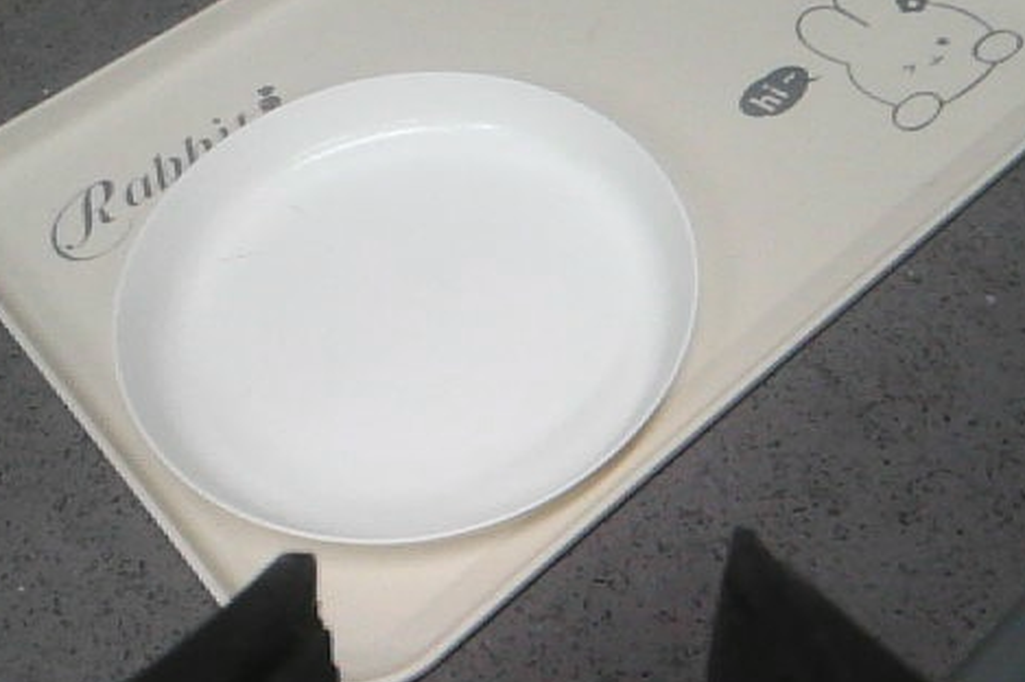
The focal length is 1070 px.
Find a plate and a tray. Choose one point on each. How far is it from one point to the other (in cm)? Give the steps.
Plate: at (407, 307), depth ~ 35.4 cm
Tray: at (829, 73), depth ~ 40.0 cm
Gap in the image plane ~ 17.6 cm
Depth gap = 40.0 - 35.4 = 4.6 cm
Straight-line distance = sqrt(gap in the image plane**2 + depth gap**2) = sqrt(17.6**2 + 4.6**2) = 18.2 cm
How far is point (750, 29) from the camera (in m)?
0.42
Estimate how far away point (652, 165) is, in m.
0.36
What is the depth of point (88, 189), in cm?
39.5
